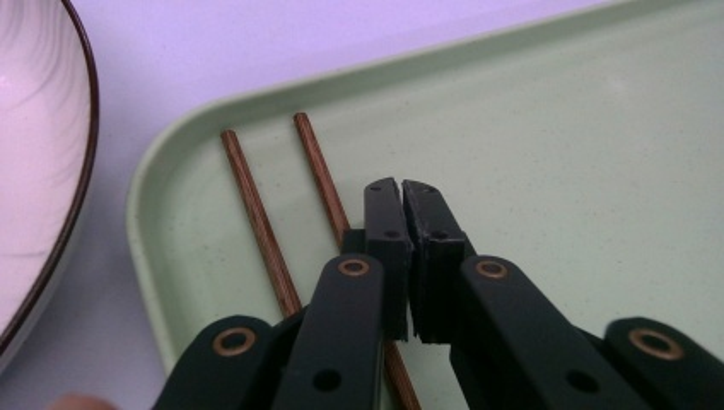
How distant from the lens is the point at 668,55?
6.78 inches

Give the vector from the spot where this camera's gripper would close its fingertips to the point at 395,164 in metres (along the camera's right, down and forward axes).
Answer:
(0.001, -0.021, 0.011)

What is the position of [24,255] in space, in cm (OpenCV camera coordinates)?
(-8.0, 1.2, 8.7)

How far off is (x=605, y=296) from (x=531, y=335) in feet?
0.278

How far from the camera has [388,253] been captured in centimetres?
7.5

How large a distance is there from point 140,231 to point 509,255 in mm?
105

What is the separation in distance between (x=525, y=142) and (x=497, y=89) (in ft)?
0.081

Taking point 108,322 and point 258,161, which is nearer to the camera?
point 108,322

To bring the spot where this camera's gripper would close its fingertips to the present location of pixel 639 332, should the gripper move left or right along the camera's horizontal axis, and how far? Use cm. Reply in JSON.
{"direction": "right", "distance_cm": 3.2}

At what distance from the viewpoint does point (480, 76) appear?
0.481 ft

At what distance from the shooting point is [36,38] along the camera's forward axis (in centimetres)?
10.2

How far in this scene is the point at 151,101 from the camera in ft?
0.392

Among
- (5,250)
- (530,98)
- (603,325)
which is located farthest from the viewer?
(530,98)

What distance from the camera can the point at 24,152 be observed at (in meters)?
0.099

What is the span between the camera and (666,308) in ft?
0.394

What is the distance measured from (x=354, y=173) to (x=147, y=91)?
0.240 feet

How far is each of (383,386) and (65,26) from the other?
123mm

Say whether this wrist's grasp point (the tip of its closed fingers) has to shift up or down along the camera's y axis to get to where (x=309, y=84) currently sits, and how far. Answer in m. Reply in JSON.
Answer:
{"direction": "up", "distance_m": 0.047}

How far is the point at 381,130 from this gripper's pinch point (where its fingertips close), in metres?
0.037

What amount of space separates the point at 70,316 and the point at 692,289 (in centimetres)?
18.8

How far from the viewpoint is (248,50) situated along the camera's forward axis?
13.5cm

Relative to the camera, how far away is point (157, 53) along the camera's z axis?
127 mm

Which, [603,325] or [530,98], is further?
[530,98]

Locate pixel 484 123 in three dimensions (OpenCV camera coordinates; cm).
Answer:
(4.5, -3.0, 13.7)

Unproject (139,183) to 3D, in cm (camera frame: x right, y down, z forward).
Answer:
(-5.6, -0.5, 9.3)

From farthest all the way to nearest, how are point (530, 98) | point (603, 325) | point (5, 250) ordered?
1. point (530, 98)
2. point (603, 325)
3. point (5, 250)
